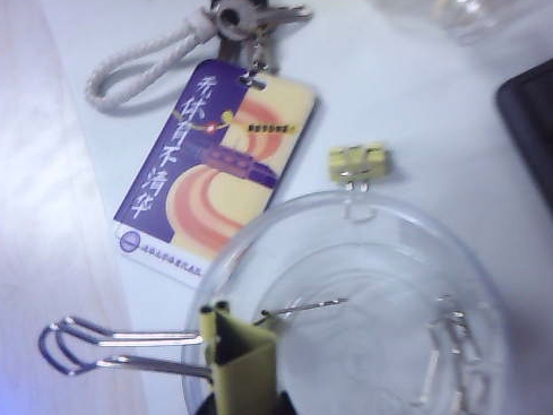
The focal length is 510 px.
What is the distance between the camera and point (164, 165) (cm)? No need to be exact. roughly 26 centimetres
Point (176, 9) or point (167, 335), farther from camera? point (176, 9)
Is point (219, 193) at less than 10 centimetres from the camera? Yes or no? no
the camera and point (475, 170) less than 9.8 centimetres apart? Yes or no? no
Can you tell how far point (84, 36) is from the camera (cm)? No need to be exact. roughly 31 centimetres
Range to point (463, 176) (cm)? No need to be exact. roughly 23 centimetres
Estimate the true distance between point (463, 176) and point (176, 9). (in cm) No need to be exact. roughly 19 centimetres
